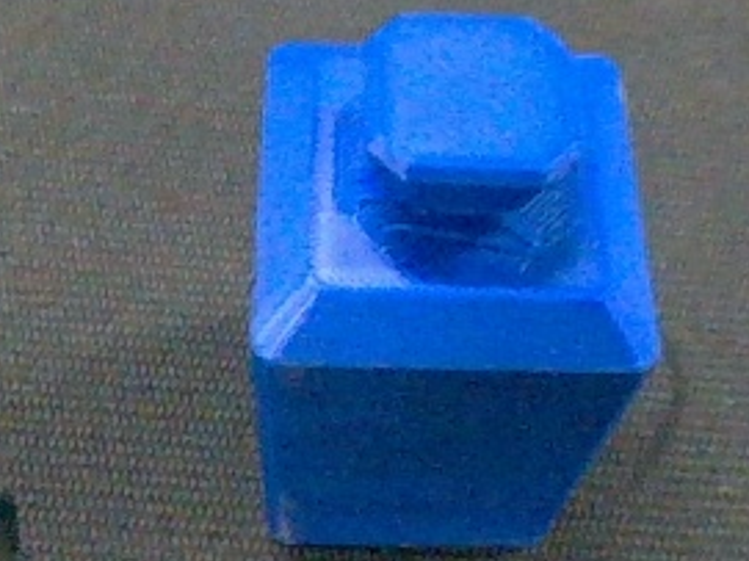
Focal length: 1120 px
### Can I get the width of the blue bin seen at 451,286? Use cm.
4.5cm.

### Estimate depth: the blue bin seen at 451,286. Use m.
0.121m.

